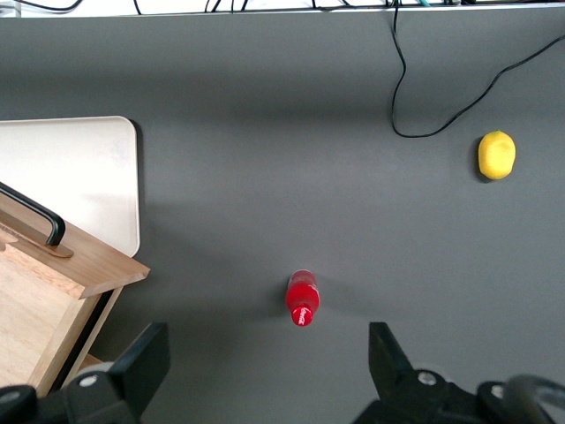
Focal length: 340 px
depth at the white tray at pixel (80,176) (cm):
63.7
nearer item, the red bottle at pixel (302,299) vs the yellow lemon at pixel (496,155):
red bottle
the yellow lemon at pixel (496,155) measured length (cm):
8.3
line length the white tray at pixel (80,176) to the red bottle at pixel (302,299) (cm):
48.1
